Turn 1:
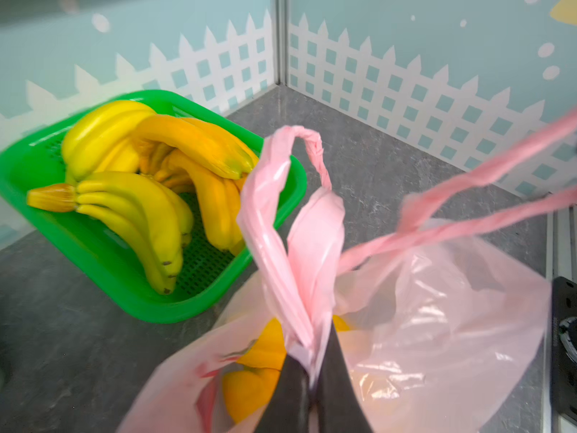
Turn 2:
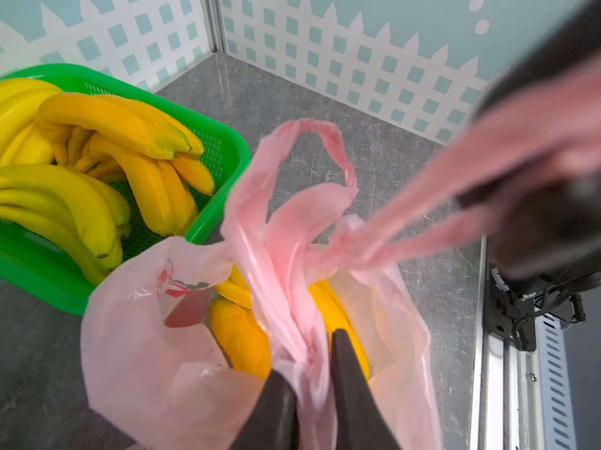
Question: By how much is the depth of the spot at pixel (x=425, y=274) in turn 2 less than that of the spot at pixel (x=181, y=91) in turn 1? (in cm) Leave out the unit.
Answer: 15.1

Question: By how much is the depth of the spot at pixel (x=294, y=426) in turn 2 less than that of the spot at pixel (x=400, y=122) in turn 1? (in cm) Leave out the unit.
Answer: 51.9

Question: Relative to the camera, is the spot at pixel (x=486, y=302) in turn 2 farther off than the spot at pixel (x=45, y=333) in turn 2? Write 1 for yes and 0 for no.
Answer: 1

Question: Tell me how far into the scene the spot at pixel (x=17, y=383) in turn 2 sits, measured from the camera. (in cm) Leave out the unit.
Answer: 28.7

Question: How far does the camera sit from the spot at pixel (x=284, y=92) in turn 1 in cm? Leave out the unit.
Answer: 68.2

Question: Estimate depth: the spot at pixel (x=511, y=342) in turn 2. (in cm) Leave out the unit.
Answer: 34.2

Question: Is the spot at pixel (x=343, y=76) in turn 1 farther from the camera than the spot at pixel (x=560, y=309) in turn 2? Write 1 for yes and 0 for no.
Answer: 1

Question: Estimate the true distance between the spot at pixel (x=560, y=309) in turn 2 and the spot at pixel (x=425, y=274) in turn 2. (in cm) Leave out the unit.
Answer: 21.0

